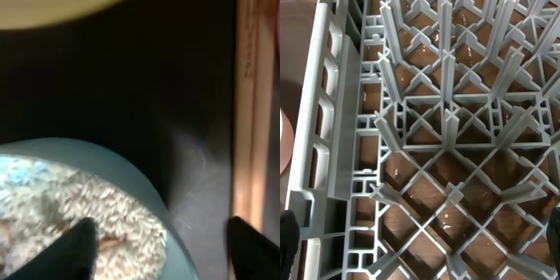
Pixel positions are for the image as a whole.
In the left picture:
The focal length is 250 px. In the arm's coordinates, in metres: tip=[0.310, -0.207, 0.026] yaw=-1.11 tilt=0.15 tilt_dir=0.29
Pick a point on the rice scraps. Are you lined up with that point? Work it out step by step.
Rice scraps: pixel (64, 206)
Going straight down, the gripper lands at: (155, 189)
Gap right in the picture ≈ -0.044 m
Gap up in the picture ≈ -0.006 m
Picture right, in the arm's axes = (cos(yaw), sin(yaw)) = (cos(-1.11), sin(-1.11)) = (0.445, -0.896)
Picture up, in the arm's axes = (-sin(yaw), cos(yaw)) = (0.896, 0.445)
Move = gap right × picture right + gap up × picture up = -0.044 × (0.445, -0.896) + (-0.006) × (0.896, 0.445) = (-0.025, 0.037) m
New position = tip + move = (0.310, -0.207) + (-0.025, 0.037) = (0.285, -0.170) m
Distance to move = √((-0.025)² + 0.037²) = 0.045 m
Lined up (within 0.02 m)? 0.045 ≥ 0.02, so no
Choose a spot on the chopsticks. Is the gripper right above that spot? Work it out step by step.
Chopsticks: pixel (249, 117)
Going straight down, the gripper lands at: (155, 189)
Gap right in the picture ≈ 0.043 m
Gap up in the picture ≈ 0.038 m
Picture right, in the arm's axes = (cos(yaw), sin(yaw)) = (cos(-1.11), sin(-1.11)) = (0.445, -0.896)
Picture up, in the arm's axes = (-sin(yaw), cos(yaw)) = (0.896, 0.445)
Move = gap right × picture right + gap up × picture up = 0.043 × (0.445, -0.896) + 0.038 × (0.896, 0.445) = (0.053, -0.022) m
New position = tip + move = (0.310, -0.207) + (0.053, -0.022) = (0.363, -0.229) m
Distance to move = √(0.053² + (-0.022)²) = 0.057 m
Lined up (within 0.02 m)? 0.057 ≥ 0.02, so no
